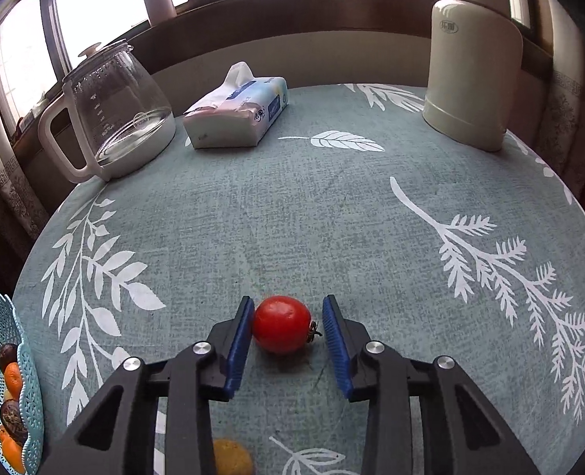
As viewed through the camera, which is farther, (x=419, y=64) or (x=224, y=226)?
(x=419, y=64)

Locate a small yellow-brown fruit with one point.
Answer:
(232,465)

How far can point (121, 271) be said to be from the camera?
0.522 ft

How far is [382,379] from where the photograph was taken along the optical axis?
0.199 feet

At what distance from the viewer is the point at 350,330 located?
9.0 cm

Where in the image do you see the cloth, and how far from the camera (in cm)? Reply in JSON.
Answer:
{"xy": [291, 226], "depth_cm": 16.3}

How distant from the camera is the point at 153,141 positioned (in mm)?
276

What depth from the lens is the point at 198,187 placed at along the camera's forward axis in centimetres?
20.6

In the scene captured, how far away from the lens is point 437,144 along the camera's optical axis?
8.31 inches

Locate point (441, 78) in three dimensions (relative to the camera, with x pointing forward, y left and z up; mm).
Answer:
(199, -177, 189)

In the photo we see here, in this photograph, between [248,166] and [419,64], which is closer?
[248,166]

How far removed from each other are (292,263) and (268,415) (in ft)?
0.289

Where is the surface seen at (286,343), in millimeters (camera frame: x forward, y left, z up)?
(102, 3, -48)

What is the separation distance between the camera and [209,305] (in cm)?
13.4

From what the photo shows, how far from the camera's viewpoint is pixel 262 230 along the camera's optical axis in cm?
16.4

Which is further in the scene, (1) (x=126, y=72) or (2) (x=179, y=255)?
(1) (x=126, y=72)

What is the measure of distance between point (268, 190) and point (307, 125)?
121mm

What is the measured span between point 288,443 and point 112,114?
39.9 cm

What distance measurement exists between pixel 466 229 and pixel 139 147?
372 millimetres

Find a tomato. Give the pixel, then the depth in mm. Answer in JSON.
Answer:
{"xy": [282, 324], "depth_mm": 102}
